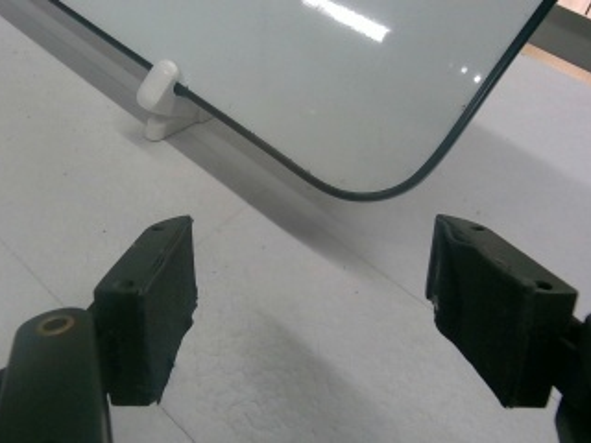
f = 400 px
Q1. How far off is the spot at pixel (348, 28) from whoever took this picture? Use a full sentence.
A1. The spot at pixel (348, 28) has a depth from the camera of 15.0 centimetres.

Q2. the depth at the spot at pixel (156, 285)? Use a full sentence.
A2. The distance from the camera to the spot at pixel (156, 285) is 7.0 centimetres.

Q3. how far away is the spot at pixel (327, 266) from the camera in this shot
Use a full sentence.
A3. The z-distance from the camera to the spot at pixel (327, 266) is 16.4 centimetres.

